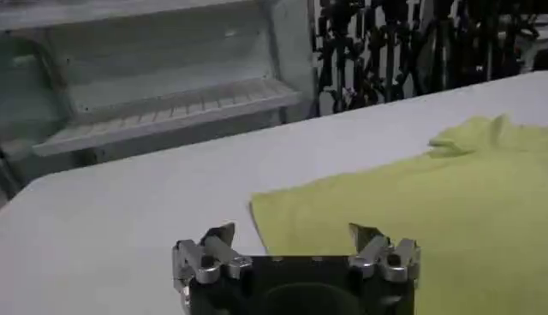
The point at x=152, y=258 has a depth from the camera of 288 mm.
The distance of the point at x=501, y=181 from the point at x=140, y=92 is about 1288 mm.
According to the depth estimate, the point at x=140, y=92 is 1236 mm from the camera.
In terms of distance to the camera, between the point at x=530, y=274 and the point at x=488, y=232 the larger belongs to the point at x=488, y=232.
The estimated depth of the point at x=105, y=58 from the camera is 1150 mm.
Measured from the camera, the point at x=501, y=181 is 329 mm away.
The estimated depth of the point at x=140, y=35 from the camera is 1153 mm.
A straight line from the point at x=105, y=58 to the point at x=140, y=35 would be 172 mm long.
